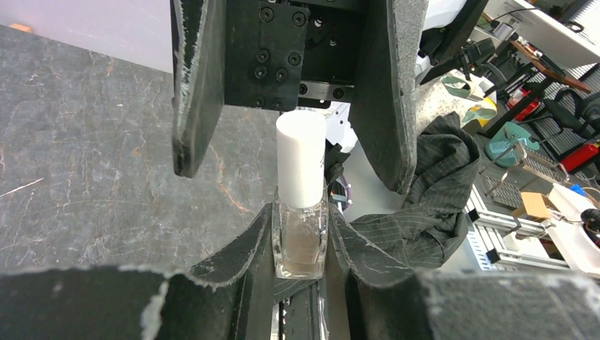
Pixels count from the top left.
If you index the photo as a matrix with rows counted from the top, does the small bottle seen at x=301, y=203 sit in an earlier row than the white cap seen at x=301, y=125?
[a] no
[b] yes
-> [a] no
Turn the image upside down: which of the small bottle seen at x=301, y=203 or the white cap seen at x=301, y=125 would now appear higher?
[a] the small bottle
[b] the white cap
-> [a] the small bottle
